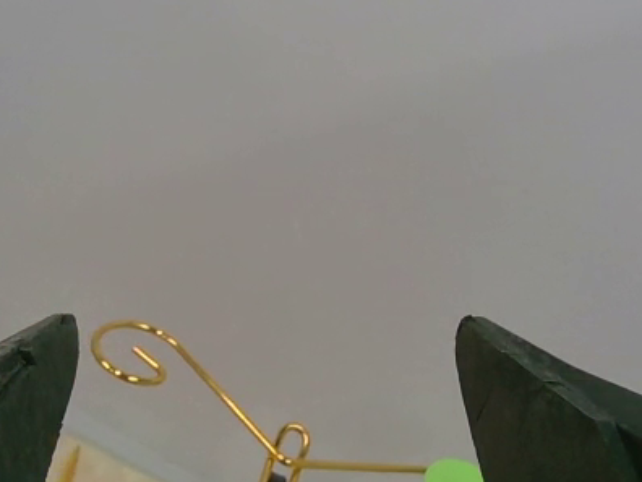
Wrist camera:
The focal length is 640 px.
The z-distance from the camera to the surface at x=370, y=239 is 0.54 m.
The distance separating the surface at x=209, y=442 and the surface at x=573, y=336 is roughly 0.36 m.
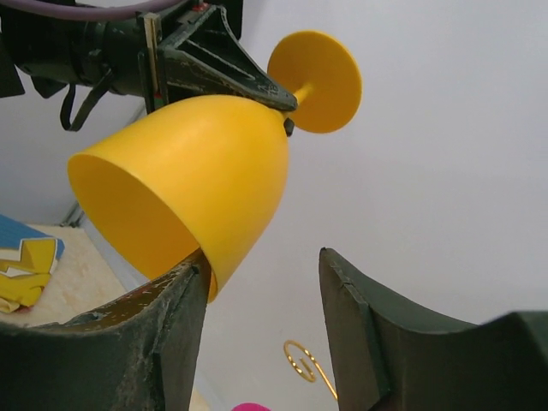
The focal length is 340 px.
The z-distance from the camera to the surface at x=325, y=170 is 0.61 m.
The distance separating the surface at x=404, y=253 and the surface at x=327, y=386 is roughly 0.26 m.
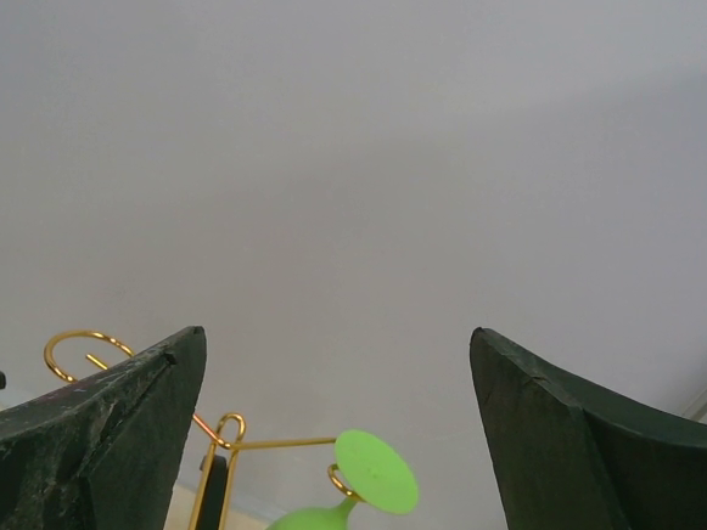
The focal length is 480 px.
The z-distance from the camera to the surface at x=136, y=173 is 0.49 m.
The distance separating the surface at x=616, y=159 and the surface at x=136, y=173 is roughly 0.48 m.
